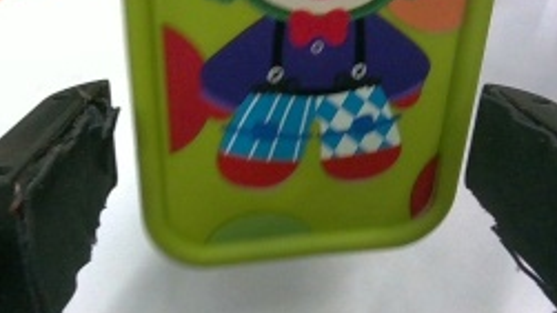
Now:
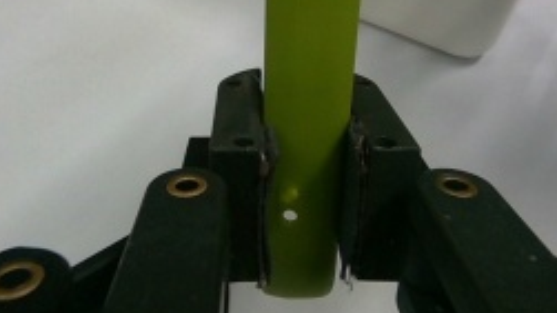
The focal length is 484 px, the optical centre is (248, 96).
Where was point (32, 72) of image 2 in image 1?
[22, 105]
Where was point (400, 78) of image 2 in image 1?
hidden
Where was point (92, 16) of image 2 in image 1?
[74, 35]
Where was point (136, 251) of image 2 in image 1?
on the gripper
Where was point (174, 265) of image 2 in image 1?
on the gripper
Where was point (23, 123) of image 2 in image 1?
hidden
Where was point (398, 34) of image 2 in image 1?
out of view
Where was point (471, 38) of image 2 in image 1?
out of view
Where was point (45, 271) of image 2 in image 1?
on the gripper
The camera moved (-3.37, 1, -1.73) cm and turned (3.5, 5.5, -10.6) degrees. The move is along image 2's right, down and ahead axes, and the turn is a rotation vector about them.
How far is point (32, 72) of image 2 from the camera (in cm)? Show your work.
In image 1: (22, 105)
Lens distortion: small
Corrected for the turn = (22, 105) rotated by (-3.5, -5.5, 10.6) degrees = (-38, 87)
Shift in x = -38 - 32 = -70 px
Pixels from centre = -38 - 248 = -286 px
Depth = (focal length · move right - pixels from centre · move ahead) / shift = (484 · (-3.37) - (-286) · (-1.73)) / (-70) = (-1631.08 - 494.78) / (-70) = -2125.86 / (-70) = 30.4 cm
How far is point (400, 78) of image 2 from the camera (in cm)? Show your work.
In image 1: hidden, so can't triangulate
Depth by eye ≈ 28.9 cm
